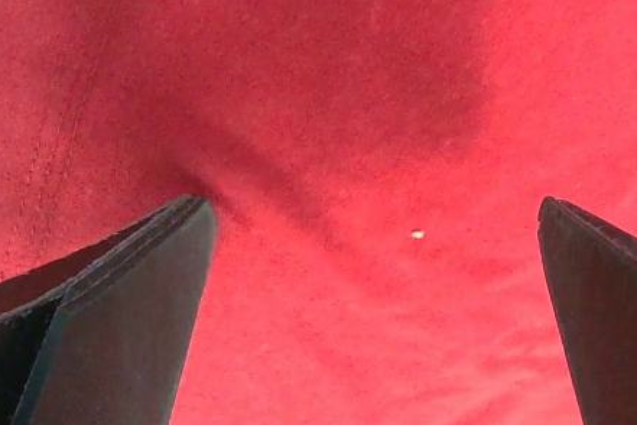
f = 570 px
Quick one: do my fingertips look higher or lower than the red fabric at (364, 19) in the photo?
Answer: Lower.
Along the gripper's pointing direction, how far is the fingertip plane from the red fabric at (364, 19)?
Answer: Around 1.3 inches.
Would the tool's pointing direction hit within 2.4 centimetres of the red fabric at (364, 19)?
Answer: No.
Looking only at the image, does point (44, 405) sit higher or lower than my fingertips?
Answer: Lower.
